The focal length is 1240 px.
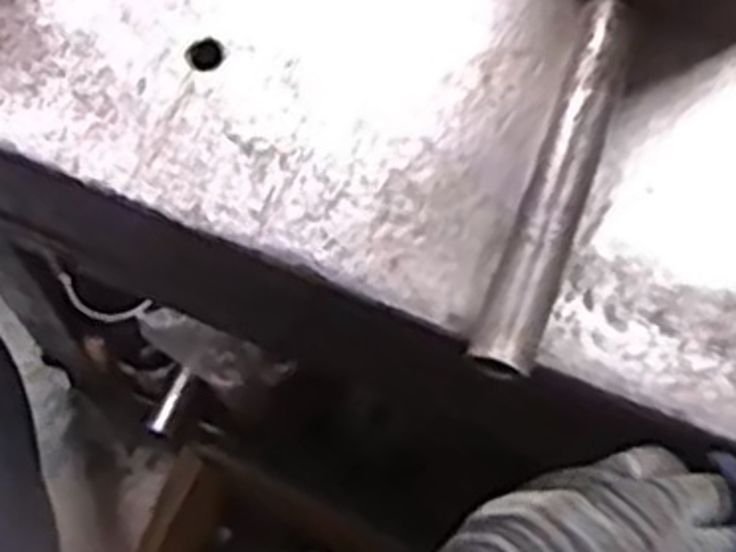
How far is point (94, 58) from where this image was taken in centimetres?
44.8

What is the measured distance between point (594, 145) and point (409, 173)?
64 millimetres

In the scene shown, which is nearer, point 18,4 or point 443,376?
point 18,4

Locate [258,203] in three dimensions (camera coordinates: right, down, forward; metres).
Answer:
(-0.039, -0.026, 0.434)

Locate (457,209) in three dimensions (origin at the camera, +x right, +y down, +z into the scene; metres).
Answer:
(0.031, -0.024, 0.439)

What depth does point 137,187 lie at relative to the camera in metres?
0.432

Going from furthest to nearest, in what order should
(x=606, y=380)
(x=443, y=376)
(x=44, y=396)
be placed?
(x=44, y=396)
(x=443, y=376)
(x=606, y=380)

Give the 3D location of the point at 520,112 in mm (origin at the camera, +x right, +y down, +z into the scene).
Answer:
(55, -59, 450)

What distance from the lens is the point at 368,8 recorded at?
0.461 m

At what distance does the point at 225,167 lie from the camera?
0.437 metres

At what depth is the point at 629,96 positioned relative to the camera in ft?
1.471

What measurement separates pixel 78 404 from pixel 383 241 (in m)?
0.469

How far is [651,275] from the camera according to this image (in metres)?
0.432

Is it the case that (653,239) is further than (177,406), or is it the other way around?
(177,406)

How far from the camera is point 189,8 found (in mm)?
455

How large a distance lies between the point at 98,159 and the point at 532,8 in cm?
17.0

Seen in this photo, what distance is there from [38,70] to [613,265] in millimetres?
218

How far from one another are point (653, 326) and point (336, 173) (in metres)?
0.119

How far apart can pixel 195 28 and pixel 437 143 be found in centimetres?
10.0

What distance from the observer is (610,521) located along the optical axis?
360mm

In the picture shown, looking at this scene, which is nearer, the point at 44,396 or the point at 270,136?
the point at 270,136

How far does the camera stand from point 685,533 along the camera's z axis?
360 mm

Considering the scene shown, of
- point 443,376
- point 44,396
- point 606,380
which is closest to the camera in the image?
point 606,380
